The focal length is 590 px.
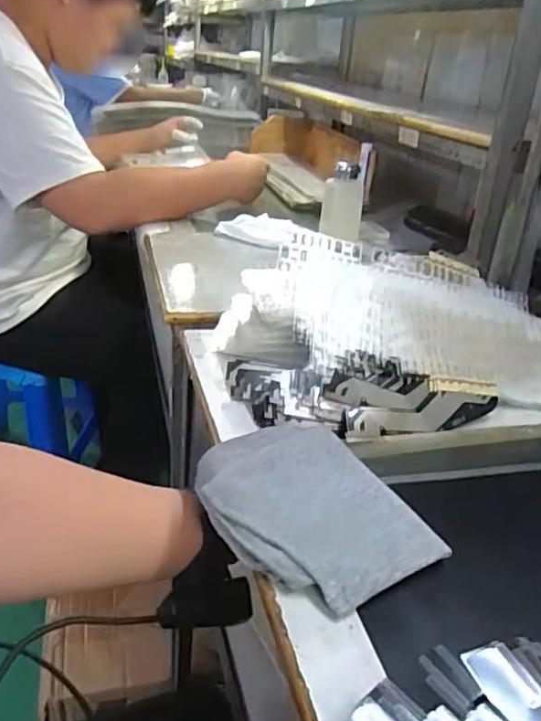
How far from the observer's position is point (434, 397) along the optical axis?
19.92 inches

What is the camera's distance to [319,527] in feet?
1.220

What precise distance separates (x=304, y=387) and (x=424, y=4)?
1.148 meters

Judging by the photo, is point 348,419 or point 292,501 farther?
point 348,419

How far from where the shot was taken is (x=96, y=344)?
1.300 metres

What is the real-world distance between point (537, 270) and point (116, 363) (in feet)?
2.842

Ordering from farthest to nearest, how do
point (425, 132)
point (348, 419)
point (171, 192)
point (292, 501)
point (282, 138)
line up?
point (282, 138)
point (171, 192)
point (425, 132)
point (348, 419)
point (292, 501)

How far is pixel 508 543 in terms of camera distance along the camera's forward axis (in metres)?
0.639

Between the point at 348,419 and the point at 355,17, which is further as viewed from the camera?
the point at 355,17

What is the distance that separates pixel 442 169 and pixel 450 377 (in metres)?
0.905

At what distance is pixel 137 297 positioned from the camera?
131.3 cm

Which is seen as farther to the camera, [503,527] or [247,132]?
[247,132]

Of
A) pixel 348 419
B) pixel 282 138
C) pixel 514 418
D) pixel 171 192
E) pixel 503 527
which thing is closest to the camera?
pixel 348 419

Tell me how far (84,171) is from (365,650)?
819 millimetres

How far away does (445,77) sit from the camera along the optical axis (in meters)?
1.350

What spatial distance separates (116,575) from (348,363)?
0.823ft

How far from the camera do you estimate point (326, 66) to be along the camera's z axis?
5.905 feet

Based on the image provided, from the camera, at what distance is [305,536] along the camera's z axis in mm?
363

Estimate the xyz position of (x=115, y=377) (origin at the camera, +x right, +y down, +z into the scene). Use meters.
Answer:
(-0.345, 0.039, 1.303)

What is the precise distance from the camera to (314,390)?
1.581 feet

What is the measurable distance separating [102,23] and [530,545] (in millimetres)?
1071

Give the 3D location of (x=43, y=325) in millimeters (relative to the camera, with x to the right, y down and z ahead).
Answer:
(-499, -76, 1278)

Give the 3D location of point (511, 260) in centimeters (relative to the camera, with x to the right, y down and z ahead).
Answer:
(28.8, -11.9, 71.1)
